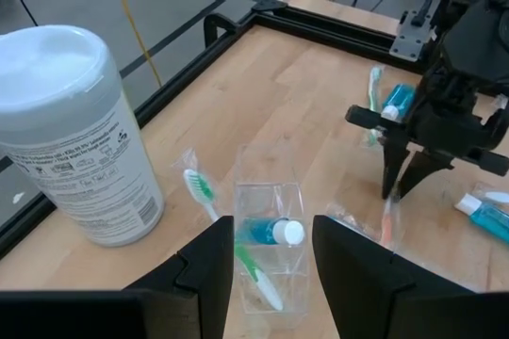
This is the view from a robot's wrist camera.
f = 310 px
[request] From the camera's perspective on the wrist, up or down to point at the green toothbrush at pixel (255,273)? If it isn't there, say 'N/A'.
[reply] down
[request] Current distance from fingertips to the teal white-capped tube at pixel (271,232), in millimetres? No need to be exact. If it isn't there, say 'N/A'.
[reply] ~204 mm
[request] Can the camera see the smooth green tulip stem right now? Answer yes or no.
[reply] no
